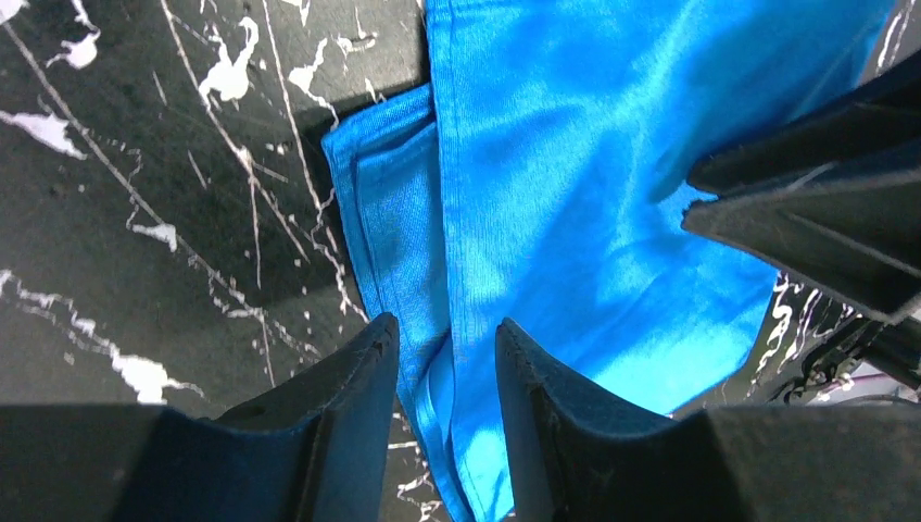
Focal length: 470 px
the cloth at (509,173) left/right of gripper - Right.
the cloth depth estimate - 16.1 cm.
